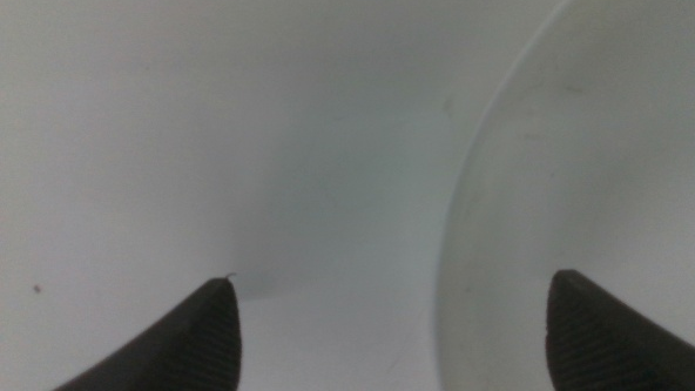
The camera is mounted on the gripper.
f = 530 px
The gripper needs to line up with the white bowl at pixel <604, 189>; what side-to-side move does that take? Report lengths in inches.

right: 2.1 in

How far ahead along the tool axis is the white bowl at pixel <604, 189> from the TCP? Report lengths in inches.

1.0 in

